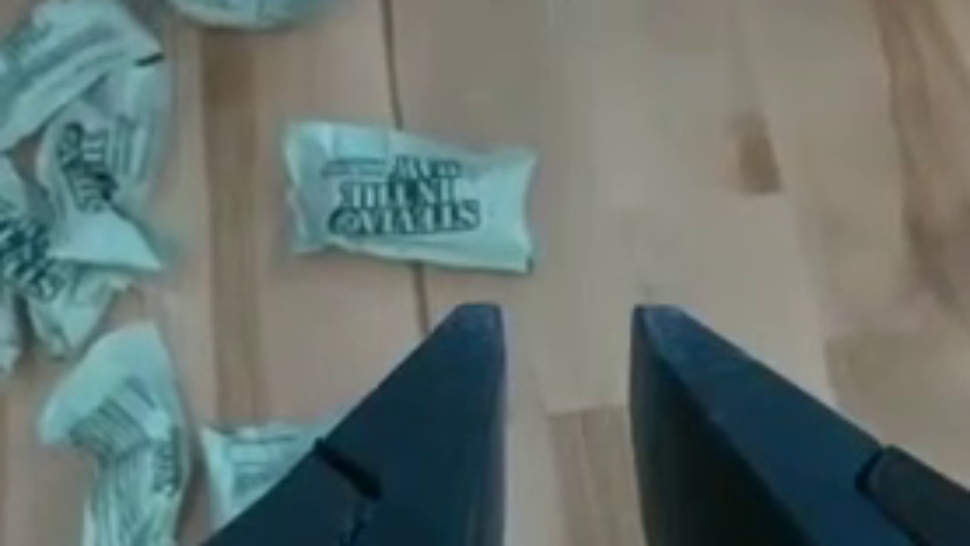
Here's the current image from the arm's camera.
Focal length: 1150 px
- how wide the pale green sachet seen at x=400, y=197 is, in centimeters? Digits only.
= 2.7
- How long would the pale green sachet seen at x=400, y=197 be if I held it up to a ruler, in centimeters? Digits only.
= 5.1
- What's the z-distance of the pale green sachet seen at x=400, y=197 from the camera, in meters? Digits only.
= 0.250
